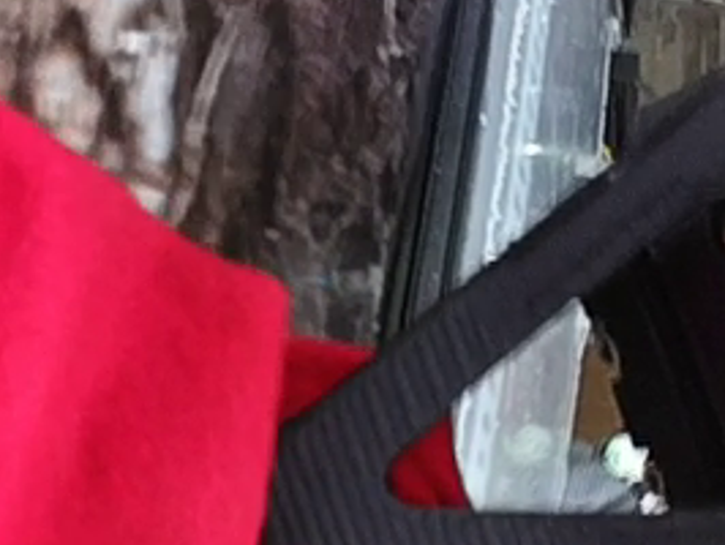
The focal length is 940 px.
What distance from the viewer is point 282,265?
0.117 metres

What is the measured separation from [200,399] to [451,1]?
137mm

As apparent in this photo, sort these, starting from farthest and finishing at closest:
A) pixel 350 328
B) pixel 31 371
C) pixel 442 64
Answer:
pixel 442 64 > pixel 350 328 > pixel 31 371

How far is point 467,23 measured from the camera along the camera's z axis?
0.678 ft

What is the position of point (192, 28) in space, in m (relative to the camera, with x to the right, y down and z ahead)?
(-0.017, -0.024, 0.088)

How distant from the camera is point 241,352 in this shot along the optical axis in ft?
0.266

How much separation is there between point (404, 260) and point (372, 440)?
0.276 feet

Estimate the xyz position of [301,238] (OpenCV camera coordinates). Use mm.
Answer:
(-8, -4, 122)

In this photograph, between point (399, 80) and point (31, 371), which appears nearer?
point (31, 371)

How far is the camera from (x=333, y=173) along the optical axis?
13.2 cm

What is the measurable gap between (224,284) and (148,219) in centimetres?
1.0

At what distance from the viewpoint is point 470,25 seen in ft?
0.692

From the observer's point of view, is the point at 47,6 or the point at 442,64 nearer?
the point at 47,6

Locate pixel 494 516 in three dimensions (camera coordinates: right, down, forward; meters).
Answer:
(0.013, 0.025, 0.092)

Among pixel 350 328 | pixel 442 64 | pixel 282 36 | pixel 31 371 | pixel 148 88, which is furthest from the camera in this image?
pixel 442 64

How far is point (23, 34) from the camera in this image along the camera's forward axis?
2.51 inches

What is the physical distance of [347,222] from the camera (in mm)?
141

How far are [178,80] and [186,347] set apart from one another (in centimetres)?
2.6

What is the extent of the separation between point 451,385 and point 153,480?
1.40 inches

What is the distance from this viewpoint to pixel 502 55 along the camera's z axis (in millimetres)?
240

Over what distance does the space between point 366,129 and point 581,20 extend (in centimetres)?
33.3

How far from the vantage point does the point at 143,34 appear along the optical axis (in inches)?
3.14

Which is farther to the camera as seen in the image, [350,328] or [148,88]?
[350,328]
